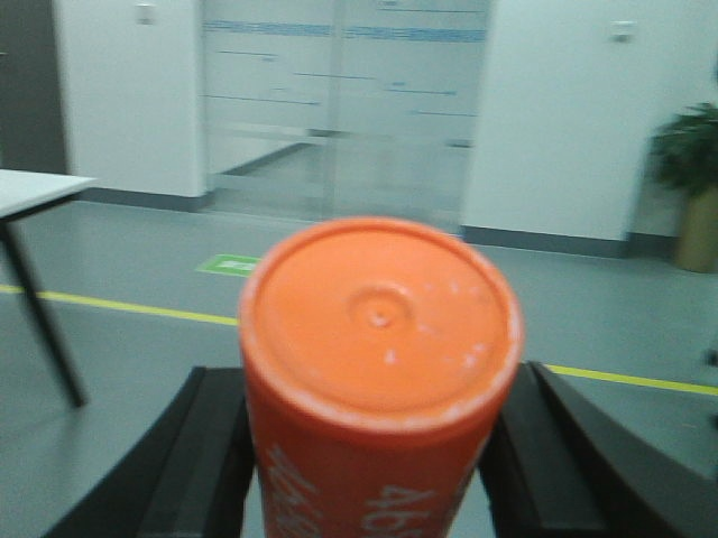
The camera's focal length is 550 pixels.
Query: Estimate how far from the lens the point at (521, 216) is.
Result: About 3.19 m.
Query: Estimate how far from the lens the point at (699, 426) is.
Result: About 1.77 m.
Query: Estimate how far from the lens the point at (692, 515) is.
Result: About 0.07 m.
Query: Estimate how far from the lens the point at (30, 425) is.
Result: About 1.61 m.
